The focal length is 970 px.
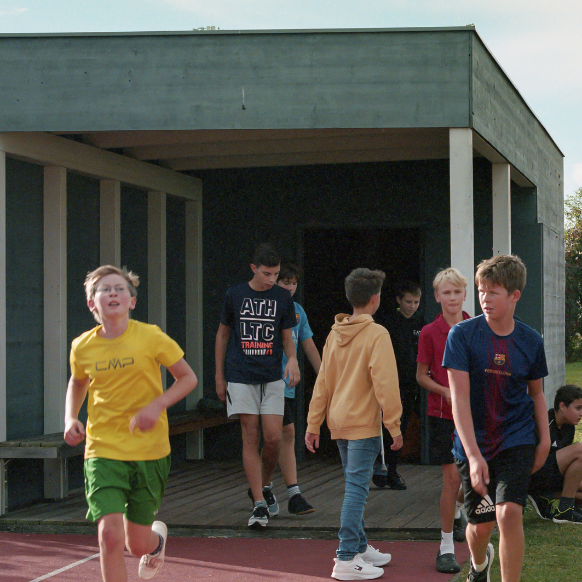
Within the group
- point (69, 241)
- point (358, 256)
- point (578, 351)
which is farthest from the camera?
point (578, 351)

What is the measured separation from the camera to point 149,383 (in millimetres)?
4304

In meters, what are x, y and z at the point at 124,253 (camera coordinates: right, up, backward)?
(-1.61, 0.36, -9.42)

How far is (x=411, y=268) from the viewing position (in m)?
12.3

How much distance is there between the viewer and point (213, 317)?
10.6 metres

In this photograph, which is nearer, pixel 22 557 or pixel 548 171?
pixel 22 557

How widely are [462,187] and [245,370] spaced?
2.03 meters

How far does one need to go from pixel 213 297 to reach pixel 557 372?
4292mm

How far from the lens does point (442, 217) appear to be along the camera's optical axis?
994cm

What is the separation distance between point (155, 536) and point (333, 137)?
186 inches

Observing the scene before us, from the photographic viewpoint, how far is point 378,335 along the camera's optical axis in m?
5.36

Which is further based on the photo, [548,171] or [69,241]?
[548,171]

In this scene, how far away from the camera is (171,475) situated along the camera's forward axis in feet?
30.8

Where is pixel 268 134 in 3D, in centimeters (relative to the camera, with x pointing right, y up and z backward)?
(-18, 127, -793)

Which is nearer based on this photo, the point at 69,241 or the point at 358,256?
the point at 69,241

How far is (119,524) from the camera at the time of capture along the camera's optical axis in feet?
13.7

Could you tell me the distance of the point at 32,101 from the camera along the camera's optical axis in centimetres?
729

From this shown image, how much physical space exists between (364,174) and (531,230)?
74.4 inches

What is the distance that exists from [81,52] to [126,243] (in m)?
2.52

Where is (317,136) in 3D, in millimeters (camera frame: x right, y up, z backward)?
(218, 1279, -8006)

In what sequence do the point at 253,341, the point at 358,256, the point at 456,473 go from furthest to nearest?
the point at 358,256 → the point at 253,341 → the point at 456,473

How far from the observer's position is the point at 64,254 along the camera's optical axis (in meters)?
8.20

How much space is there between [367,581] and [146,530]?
5.13 ft
